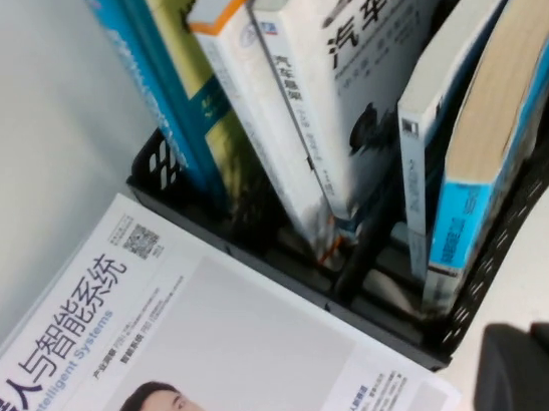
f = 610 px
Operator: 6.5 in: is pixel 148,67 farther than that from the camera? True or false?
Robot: True.
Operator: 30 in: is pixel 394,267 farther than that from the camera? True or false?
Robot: False.
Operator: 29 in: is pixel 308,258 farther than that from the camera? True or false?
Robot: False.
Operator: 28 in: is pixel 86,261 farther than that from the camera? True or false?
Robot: False.
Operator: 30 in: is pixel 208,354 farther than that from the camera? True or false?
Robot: False.
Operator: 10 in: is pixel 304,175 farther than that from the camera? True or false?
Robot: True.
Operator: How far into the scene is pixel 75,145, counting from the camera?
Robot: Approx. 21.3 in.
